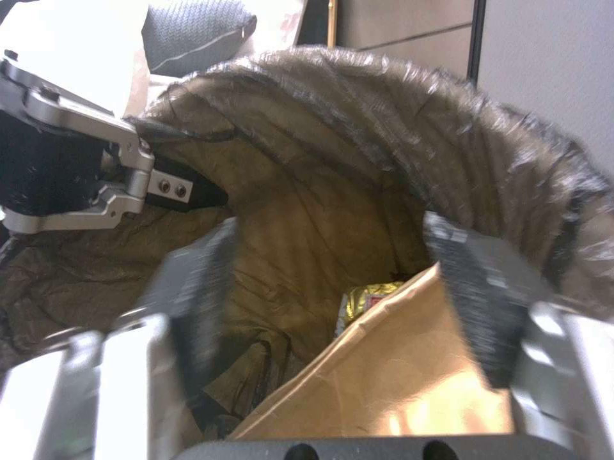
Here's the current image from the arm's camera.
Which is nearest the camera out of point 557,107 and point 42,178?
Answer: point 42,178
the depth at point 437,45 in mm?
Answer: about 583 mm
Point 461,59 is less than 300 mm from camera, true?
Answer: no
